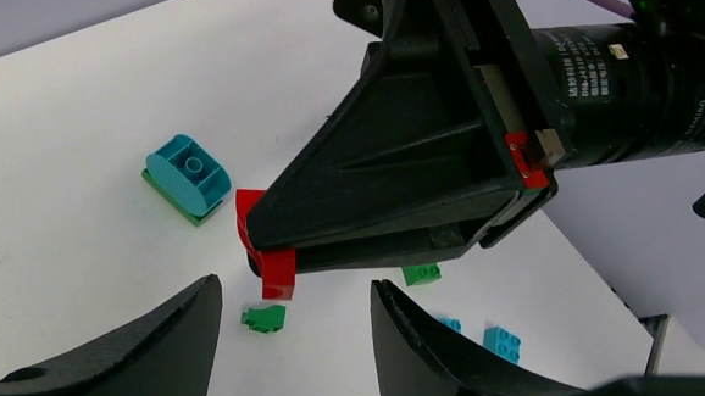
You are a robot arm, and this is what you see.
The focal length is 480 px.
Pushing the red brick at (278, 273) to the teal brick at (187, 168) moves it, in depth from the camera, farther
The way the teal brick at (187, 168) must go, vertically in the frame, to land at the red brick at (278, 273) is down.
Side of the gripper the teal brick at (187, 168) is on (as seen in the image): left
